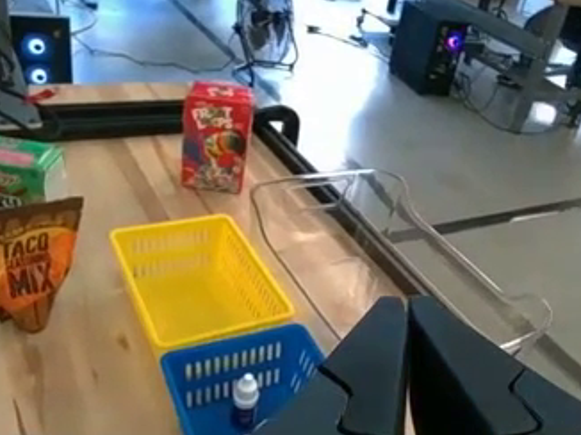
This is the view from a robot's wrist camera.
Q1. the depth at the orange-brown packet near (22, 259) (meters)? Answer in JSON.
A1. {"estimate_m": 0.446}

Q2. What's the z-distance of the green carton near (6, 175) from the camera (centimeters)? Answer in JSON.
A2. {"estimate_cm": 45.8}

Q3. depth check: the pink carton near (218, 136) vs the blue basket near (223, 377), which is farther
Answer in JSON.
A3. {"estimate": "pink carton"}

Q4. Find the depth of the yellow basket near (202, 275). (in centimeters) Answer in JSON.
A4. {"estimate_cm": 56.5}

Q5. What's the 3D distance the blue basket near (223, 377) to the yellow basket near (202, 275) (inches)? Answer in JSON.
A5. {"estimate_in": 6.0}

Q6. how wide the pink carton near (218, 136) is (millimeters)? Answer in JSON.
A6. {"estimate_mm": 74}

